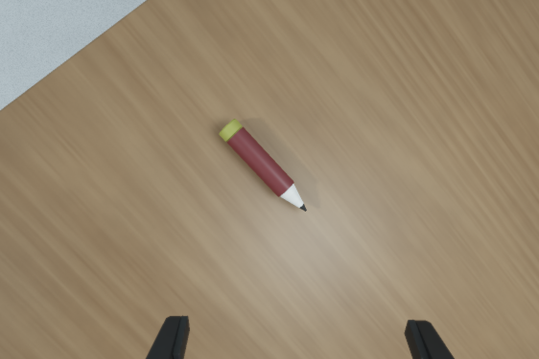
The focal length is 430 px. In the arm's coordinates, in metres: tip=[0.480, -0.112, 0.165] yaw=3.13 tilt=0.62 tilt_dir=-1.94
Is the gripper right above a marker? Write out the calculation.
Marker: pixel (261, 163)
Where the gripper would land if lowered straight down: (217, 265)
Offset right in the picture ≈ 0.030 m
Offset up in the picture ≈ 0.077 m
Picture right, in the arm's axes = (cos(yaw), sin(yaw)) = (cos(3.13), sin(3.13)) = (-1.000, 0.012)
Picture up, in the arm's axes = (-sin(yaw), cos(yaw)) = (-0.012, -1.000)
Move = offset right * picture right + offset up * picture up = 0.030 * (-1.000, 0.012) + 0.077 * (-0.012, -1.000) = (-0.031, -0.077) m
Goal = tip + move = (0.480, -0.112) + (-0.031, -0.077) = (0.449, -0.189) m
Length of the move = sqrt((-0.031)^2 + (-0.077)^2) = 0.083 m
Lined up (within 0.02 m)? 0.083 >= 0.02, so no
